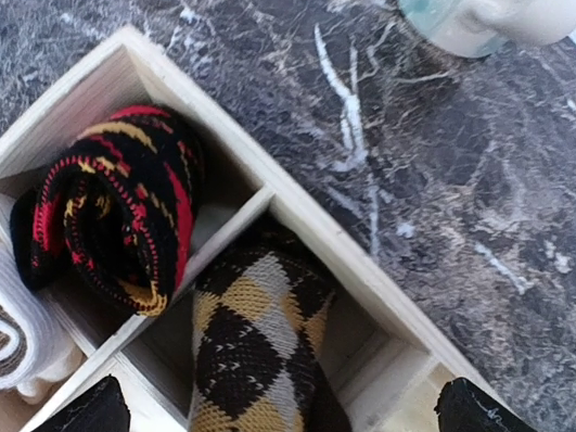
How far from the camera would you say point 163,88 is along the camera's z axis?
11.6cm

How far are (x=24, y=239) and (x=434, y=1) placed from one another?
203 mm

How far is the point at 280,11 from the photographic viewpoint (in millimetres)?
179

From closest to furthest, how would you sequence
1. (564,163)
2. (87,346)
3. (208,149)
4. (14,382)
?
(14,382) < (87,346) < (208,149) < (564,163)

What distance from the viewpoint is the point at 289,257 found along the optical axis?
0.12 metres

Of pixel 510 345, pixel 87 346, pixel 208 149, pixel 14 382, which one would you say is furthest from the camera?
pixel 510 345

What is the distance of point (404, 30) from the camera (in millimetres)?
187

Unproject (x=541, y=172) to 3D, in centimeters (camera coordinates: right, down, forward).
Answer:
(15.0, -2.6, 18.4)

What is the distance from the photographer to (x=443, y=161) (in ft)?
0.58

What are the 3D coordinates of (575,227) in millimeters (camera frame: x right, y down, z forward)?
(177, 7, 182)

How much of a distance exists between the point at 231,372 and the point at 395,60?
0.17 m

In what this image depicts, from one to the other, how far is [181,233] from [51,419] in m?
0.06

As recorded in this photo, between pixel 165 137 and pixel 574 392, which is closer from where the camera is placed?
pixel 165 137

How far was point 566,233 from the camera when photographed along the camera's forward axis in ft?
0.59

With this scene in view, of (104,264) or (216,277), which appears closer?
(104,264)

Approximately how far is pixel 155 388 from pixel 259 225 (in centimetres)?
6.5

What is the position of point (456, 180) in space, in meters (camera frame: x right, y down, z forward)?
(0.085, -0.018, 0.175)

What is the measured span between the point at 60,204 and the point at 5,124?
0.419 ft

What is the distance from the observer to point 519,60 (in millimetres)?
196

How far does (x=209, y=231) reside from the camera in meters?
0.15

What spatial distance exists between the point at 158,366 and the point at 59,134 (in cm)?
9.4

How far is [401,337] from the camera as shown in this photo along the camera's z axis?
0.13 m

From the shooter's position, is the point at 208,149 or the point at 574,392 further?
the point at 574,392
